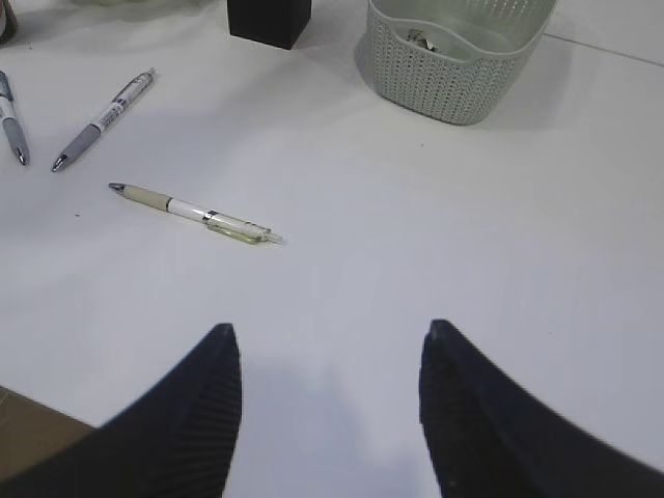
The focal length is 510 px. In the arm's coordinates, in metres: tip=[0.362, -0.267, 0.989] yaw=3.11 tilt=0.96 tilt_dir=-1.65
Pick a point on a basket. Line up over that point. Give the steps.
Basket: pixel (448, 57)
Going straight down, the gripper lands at: (298, 454)
Gap right in the image ≈ 0.119 m
Gap up in the image ≈ 0.300 m
Image right, in the arm's axes = (cos(yaw), sin(yaw)) = (cos(3.11), sin(3.11)) = (-1.000, 0.032)
Image up, in the arm's axes = (-sin(yaw), cos(yaw)) = (-0.032, -1.000)
Move = gap right × image right + gap up × image up = 0.119 × (-1.000, 0.032) + 0.300 × (-0.032, -1.000) = (-0.129, -0.296) m
Target = tip + move = (0.362, -0.267) + (-0.129, -0.296) = (0.233, -0.563) m
Length of the move = √((-0.129)² + (-0.296)²) = 0.323 m
Lined up before the move (within 0.02 m)? 0.323 ≥ 0.02, so no
